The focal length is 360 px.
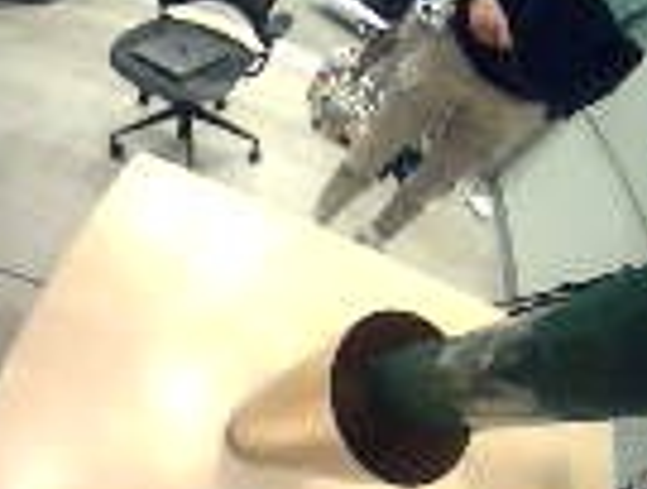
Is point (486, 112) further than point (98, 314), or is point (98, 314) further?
point (486, 112)

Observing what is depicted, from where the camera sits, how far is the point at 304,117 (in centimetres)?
204.5

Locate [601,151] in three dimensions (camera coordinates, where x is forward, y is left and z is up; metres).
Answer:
(1.528, -1.380, 0.484)

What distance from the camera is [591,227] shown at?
1.459 metres

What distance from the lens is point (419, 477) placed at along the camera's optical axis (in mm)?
161

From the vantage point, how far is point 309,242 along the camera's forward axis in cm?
56.8

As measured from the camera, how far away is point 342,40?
9.809ft

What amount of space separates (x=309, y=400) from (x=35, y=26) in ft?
8.788

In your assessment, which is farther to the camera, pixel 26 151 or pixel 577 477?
pixel 26 151

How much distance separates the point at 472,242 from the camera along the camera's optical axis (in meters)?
2.051

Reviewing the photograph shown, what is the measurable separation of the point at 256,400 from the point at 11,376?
10.86 inches

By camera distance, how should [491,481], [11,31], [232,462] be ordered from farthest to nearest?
[11,31]
[491,481]
[232,462]

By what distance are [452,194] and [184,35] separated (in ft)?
5.734

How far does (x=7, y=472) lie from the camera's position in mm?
229

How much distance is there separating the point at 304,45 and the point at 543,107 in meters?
2.242

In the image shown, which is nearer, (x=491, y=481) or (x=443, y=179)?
(x=491, y=481)

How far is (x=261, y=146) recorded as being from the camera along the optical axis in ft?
5.742

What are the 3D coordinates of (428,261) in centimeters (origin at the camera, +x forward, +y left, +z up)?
(177.9, -52.8, -7.8)

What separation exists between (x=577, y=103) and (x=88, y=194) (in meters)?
1.605

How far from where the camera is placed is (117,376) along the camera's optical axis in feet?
1.110

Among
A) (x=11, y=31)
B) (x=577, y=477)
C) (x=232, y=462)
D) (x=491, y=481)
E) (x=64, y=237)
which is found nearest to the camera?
(x=232, y=462)

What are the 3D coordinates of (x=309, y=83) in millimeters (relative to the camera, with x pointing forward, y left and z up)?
(2292, 78, 1066)

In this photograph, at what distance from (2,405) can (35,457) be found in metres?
0.067
